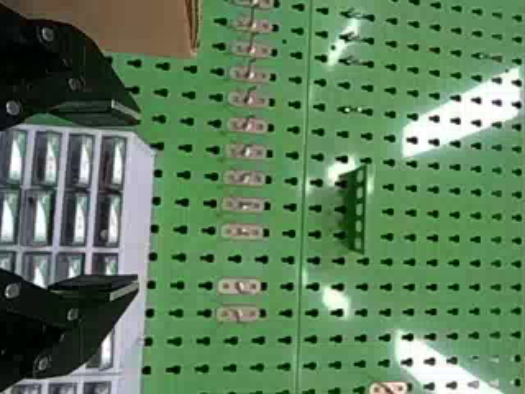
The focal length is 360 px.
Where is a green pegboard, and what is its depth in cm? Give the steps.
Position in the image: (394, 89)
Opposite edges: (156, 197), (524, 197)
Apparent size = 524 − 156 = 368 px
Real size ≈ 85.1 cm
Distance from the camera = focal length × real size / apparent size = 360 × 85.1 / 368 = 83.2 cm
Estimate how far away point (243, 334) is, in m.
0.726
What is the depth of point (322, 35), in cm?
80.5
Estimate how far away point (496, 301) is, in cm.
82.6
